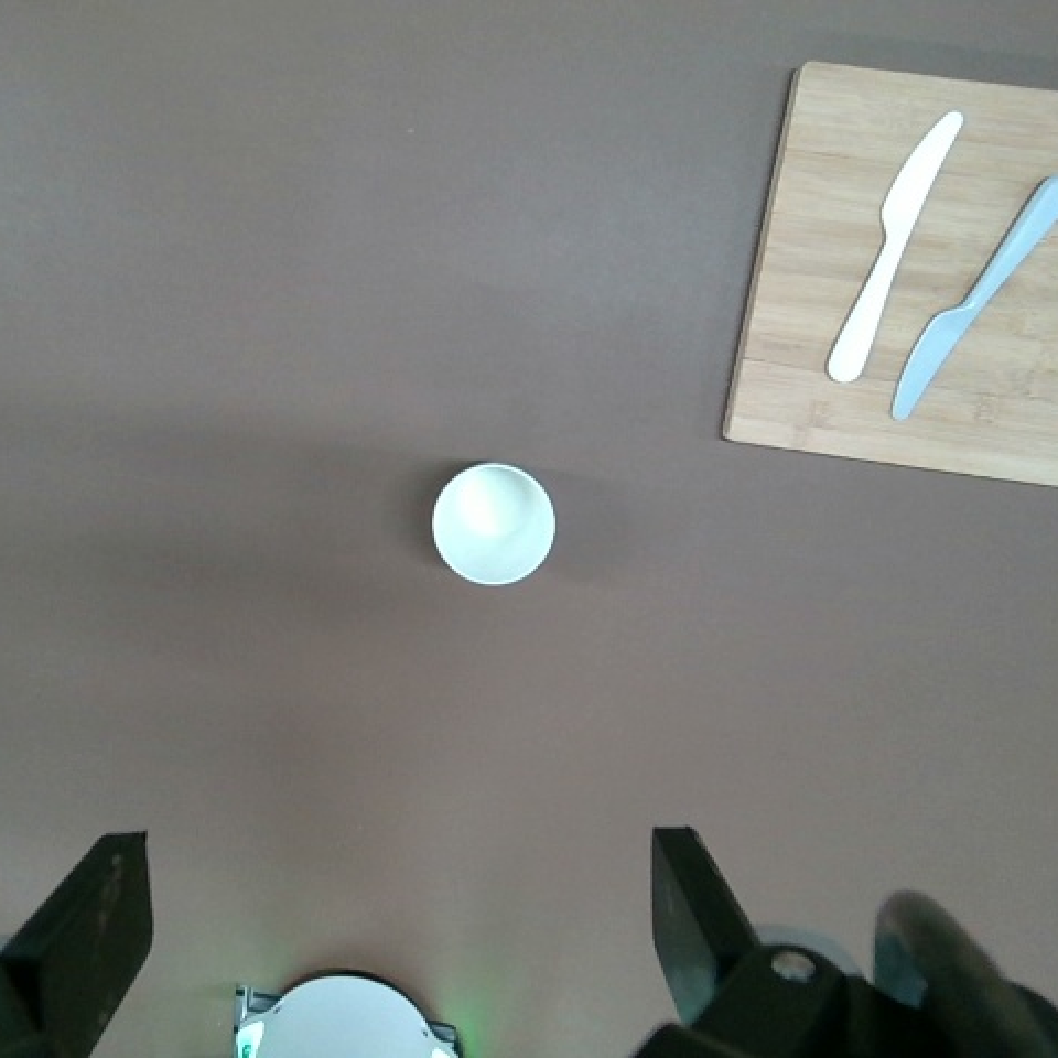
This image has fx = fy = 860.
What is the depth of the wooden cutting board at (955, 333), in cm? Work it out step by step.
True size ~ 24.3 cm
Edges: (938, 470), (987, 83)
Size in pixels = sqrt((987 - 938)**2 + (470 - 83)**2) = 390 px
Distance from the camera = focal length * true size / size in pixels = 860 * 24.3 / 390 = 53.6 cm
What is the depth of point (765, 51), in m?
0.534
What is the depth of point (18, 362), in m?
0.601
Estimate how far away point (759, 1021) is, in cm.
9.4
